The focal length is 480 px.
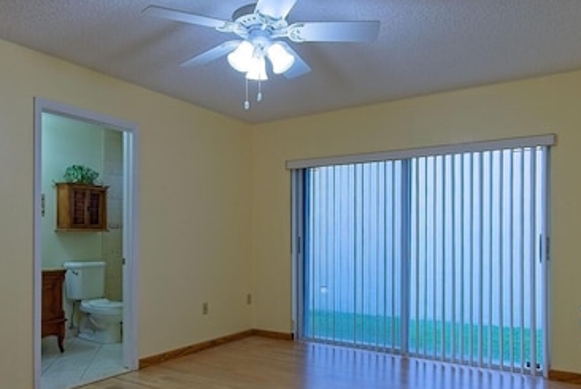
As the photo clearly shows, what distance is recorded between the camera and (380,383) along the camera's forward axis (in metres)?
3.69

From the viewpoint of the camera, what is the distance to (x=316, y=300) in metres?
5.16

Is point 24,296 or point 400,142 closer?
point 24,296

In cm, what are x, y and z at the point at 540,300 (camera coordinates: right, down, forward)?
(202, 88, 399)

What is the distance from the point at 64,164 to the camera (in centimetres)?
534

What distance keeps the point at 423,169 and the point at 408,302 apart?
4.12ft

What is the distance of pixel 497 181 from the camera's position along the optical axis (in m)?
4.23

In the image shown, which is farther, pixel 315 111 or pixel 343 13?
pixel 315 111

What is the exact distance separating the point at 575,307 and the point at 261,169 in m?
3.32

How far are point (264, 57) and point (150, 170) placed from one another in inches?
77.7

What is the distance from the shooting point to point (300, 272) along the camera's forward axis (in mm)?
5238

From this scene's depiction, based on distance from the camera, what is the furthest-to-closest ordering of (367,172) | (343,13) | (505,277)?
1. (367,172)
2. (505,277)
3. (343,13)

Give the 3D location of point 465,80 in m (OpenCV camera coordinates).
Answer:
(1.43, -0.92, 4.15)

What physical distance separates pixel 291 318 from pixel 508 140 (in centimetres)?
276

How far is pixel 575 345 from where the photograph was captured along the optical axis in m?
3.84

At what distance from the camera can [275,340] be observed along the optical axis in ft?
17.0

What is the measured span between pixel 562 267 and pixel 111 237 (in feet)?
14.9

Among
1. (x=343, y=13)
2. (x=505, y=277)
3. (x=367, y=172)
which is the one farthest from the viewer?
(x=367, y=172)

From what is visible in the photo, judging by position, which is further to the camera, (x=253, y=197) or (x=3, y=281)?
(x=253, y=197)

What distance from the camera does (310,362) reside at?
429 centimetres

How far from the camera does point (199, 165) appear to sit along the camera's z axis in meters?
4.88

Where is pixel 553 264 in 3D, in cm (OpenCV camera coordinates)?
(209, 57, 395)

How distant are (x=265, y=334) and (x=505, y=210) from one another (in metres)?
2.80
